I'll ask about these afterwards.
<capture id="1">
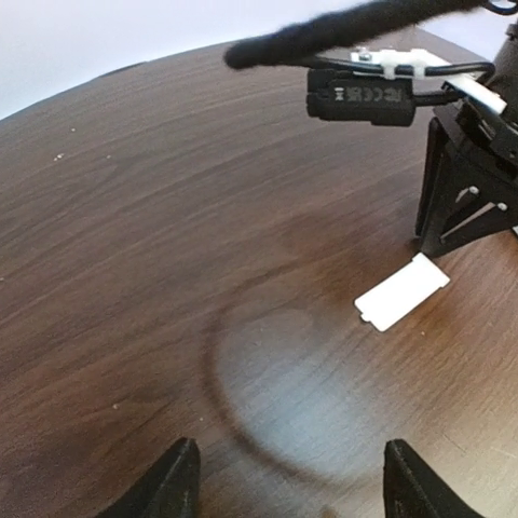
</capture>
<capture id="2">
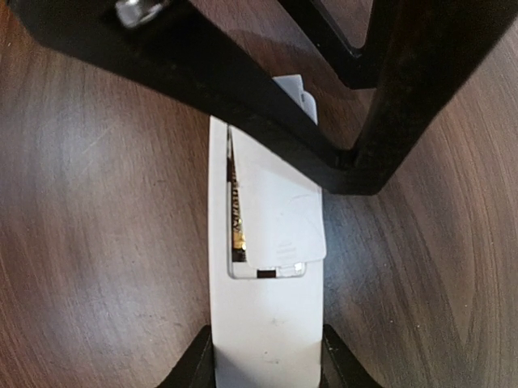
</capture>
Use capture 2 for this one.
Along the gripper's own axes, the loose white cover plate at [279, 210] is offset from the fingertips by 0.1 inches right, 2.0 inches up and 0.3 inches forward.
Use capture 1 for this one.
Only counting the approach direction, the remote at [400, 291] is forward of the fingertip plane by 4.8 inches.
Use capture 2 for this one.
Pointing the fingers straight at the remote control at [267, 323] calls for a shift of 0.0 inches left and 0.8 inches up.
